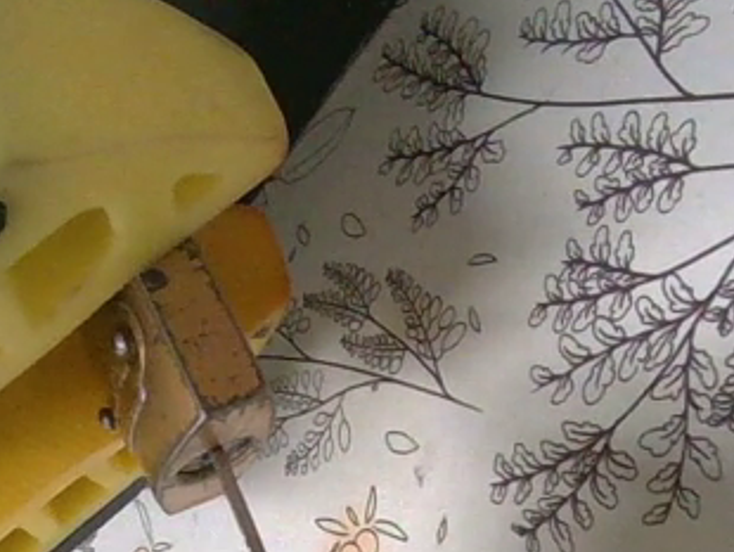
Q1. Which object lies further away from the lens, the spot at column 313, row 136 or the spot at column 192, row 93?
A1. the spot at column 313, row 136

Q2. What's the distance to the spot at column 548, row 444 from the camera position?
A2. about 10.9 cm

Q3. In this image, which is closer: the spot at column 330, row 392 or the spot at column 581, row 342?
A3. the spot at column 581, row 342

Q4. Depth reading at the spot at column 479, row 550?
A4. about 11.3 cm

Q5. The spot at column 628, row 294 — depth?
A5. about 10.6 cm

